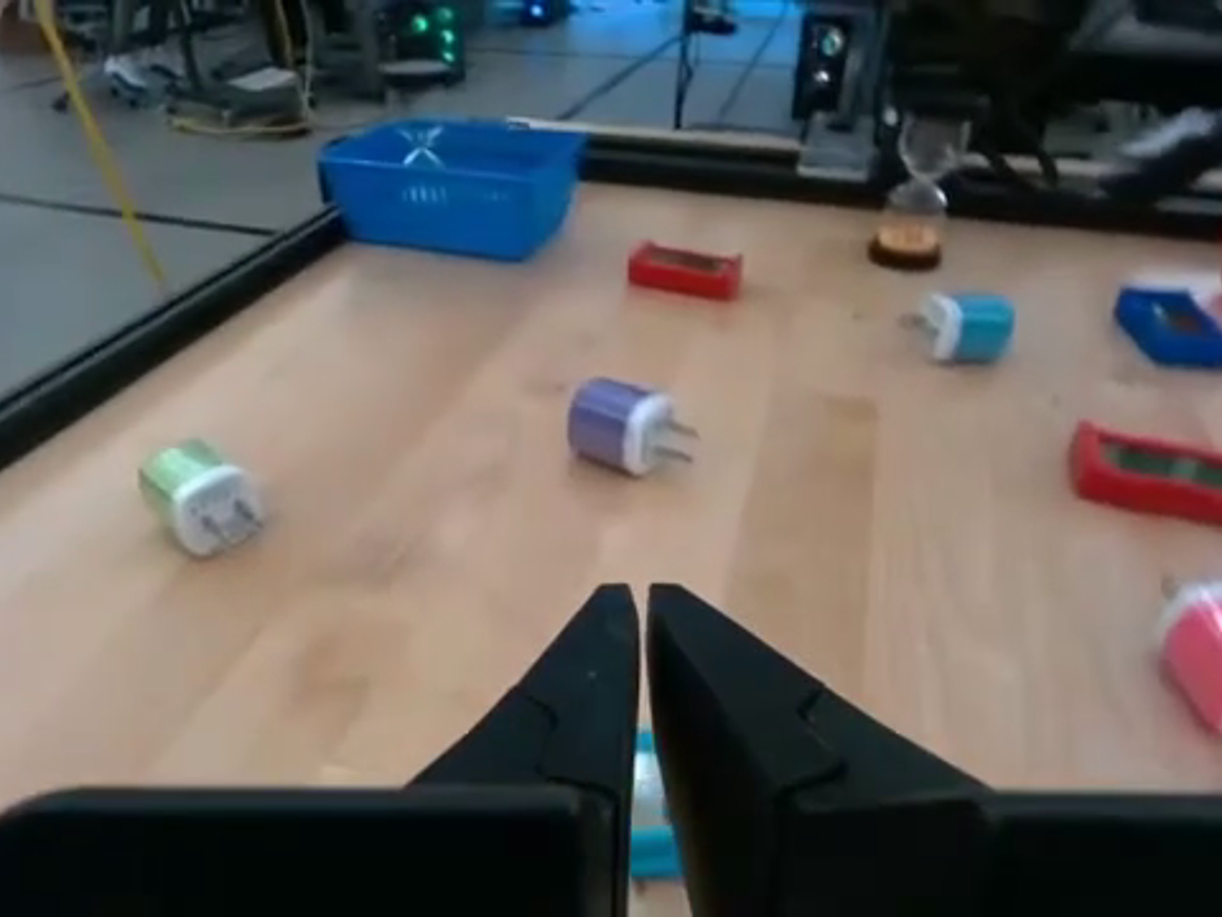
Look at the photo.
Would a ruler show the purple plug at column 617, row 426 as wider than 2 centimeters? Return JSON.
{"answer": true}

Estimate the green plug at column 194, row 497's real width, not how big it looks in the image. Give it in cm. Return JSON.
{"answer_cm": 3.2}

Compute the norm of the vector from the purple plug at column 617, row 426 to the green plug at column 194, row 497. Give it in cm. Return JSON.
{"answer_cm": 15.8}

